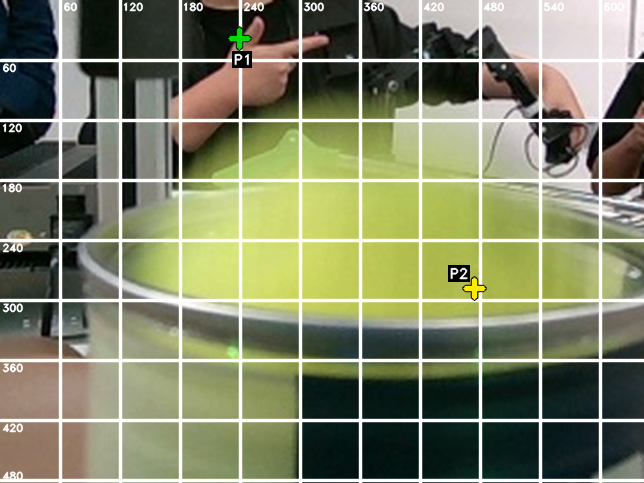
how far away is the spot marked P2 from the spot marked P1 Straight line: 129.8 centimetres.
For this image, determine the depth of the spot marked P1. Somewhere near 141.0 centimetres.
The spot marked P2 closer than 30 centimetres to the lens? Yes.
